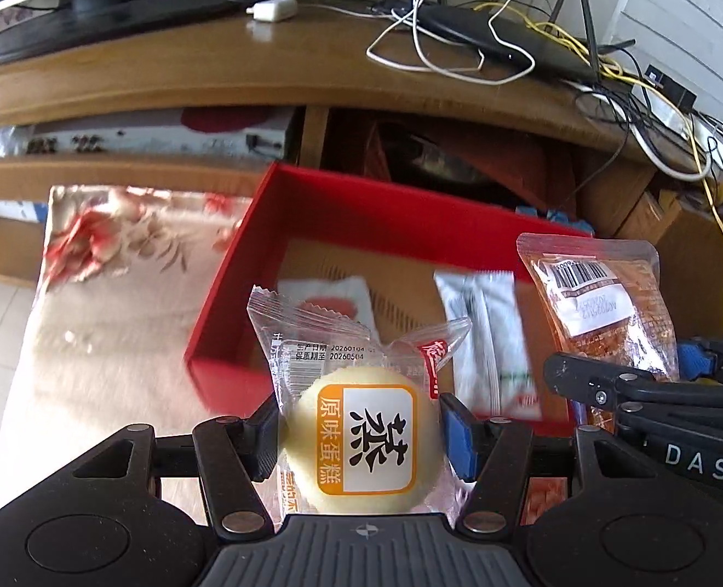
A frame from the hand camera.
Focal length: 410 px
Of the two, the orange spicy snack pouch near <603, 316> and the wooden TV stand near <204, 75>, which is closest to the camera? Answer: the orange spicy snack pouch
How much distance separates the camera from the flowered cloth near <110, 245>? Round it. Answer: ~32 centimeters
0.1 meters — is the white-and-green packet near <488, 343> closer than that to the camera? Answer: no
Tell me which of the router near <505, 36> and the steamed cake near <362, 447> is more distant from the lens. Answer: the router
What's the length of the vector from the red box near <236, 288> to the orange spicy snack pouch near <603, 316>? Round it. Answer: ~21 centimeters
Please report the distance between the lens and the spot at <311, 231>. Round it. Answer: ~35 centimeters
